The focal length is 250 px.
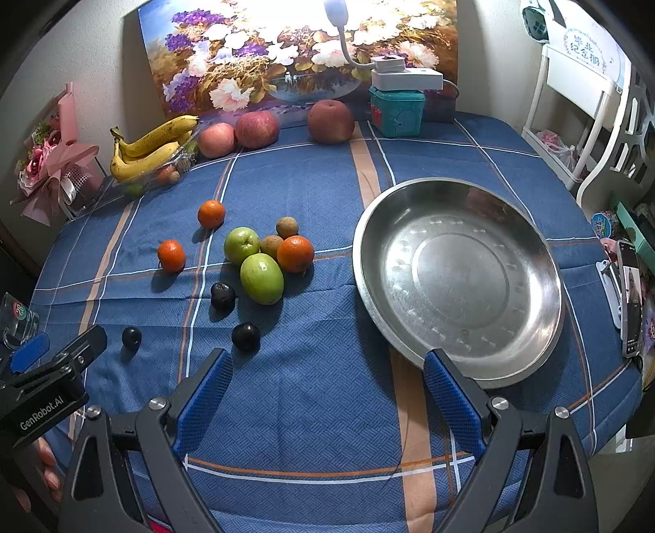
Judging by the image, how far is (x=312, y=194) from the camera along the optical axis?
0.308 m

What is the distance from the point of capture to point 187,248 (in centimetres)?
29.0

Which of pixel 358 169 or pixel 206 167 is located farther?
pixel 206 167

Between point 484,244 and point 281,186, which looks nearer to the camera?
point 484,244

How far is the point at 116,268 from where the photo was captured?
0.291 meters

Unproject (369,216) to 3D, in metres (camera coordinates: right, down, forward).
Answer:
(0.042, -0.064, 0.242)

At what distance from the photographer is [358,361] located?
0.675ft

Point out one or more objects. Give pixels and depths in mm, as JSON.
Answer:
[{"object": "whole steel dish", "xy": [532, 328], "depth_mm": 189}]

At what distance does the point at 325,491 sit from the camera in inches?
5.91

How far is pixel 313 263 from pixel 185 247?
0.177m

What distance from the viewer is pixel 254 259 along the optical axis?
227 millimetres

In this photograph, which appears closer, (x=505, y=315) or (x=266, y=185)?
(x=505, y=315)

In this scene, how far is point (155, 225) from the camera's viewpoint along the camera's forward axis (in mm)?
323

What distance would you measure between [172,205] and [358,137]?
33.1 cm

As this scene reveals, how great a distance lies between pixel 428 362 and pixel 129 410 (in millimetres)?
299

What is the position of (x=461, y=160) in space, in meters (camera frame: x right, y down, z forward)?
(0.219, -0.198, 0.333)

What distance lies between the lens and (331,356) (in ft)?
0.690

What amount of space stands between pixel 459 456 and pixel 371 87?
521 mm
